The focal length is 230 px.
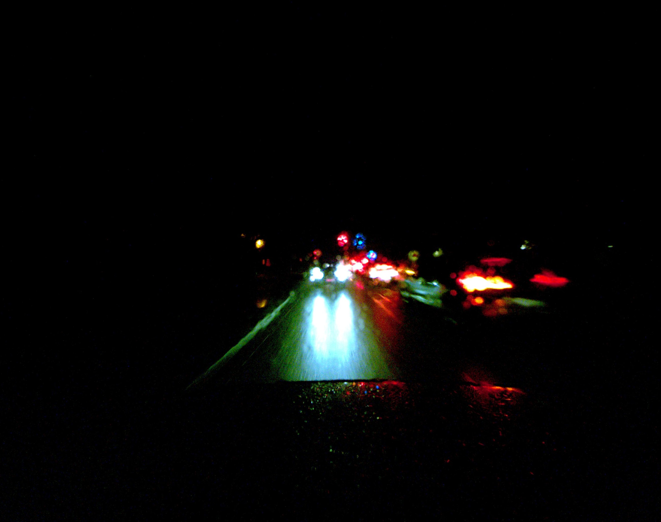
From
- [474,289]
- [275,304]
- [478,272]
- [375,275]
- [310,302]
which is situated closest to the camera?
[474,289]

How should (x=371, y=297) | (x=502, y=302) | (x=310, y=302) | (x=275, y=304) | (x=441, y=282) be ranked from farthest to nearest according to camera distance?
(x=371, y=297) → (x=310, y=302) → (x=275, y=304) → (x=441, y=282) → (x=502, y=302)

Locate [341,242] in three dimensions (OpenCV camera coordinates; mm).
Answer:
(2148, -4455, 49511)

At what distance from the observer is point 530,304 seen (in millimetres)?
4211

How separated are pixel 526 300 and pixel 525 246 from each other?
7165 cm

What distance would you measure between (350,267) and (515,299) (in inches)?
1069

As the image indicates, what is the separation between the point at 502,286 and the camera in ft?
13.9

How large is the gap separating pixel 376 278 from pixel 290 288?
208 inches

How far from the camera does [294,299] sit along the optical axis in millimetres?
10613

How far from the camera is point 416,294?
23.3 ft

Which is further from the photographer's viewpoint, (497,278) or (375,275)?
(375,275)

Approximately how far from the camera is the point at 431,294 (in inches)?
245

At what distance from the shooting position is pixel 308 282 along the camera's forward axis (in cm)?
1779

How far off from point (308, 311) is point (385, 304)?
9.44ft

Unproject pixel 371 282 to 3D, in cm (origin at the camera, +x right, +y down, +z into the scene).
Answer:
(230, 107, 1359)

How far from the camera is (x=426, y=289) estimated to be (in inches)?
251

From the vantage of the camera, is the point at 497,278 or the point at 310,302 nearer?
the point at 497,278

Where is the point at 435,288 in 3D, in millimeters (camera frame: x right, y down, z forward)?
(2621, 622, 5884)

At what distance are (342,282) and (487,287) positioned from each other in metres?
10.7

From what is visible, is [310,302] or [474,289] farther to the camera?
[310,302]

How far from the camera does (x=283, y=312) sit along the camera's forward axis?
7933 mm

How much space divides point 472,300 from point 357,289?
350 inches

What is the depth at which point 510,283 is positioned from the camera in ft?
13.7
